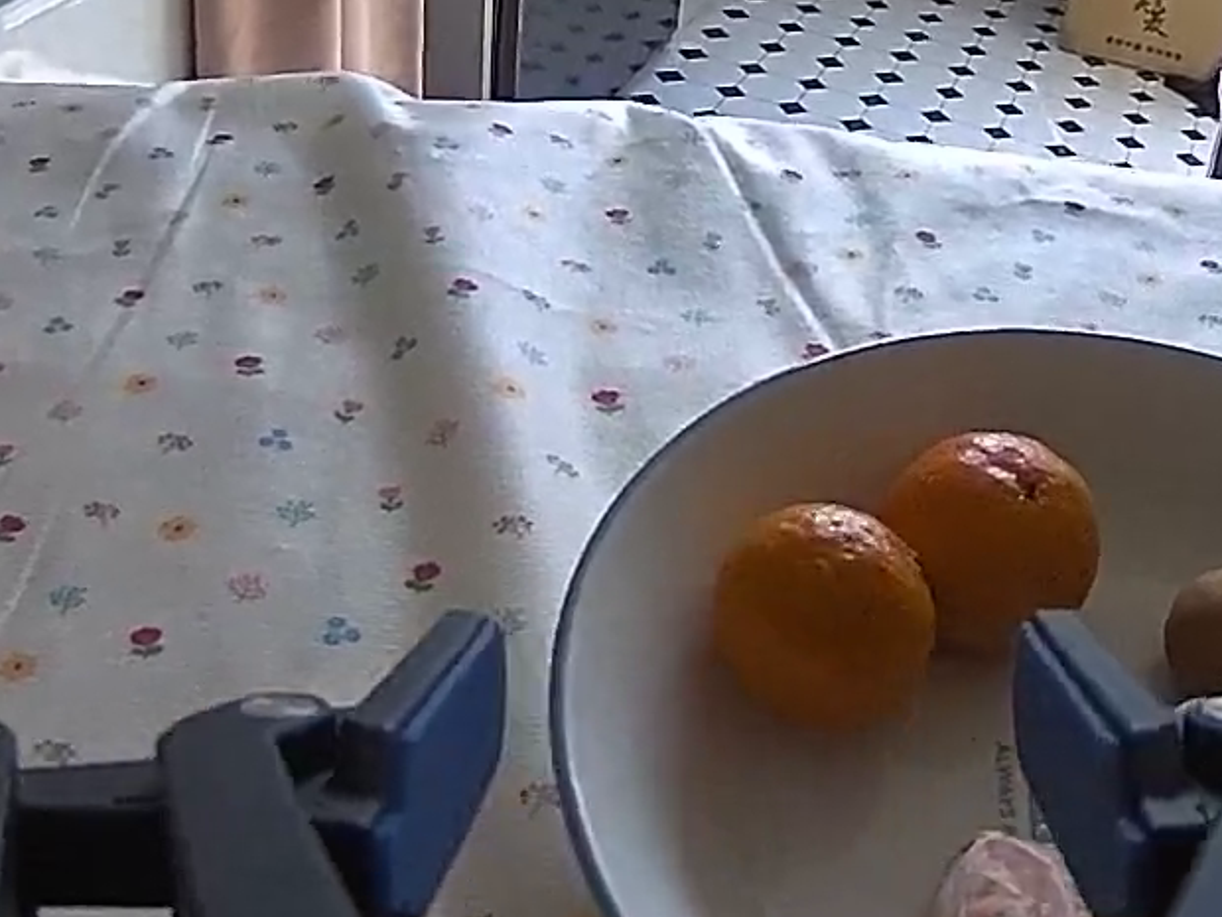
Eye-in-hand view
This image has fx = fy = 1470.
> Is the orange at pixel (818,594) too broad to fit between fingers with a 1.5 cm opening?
Yes.
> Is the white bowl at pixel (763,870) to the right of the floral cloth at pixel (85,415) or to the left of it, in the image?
Right.
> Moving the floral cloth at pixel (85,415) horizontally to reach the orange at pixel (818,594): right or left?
Right.
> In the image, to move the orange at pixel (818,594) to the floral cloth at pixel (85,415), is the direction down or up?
Up.
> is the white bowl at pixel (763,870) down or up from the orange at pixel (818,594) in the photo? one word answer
Down.
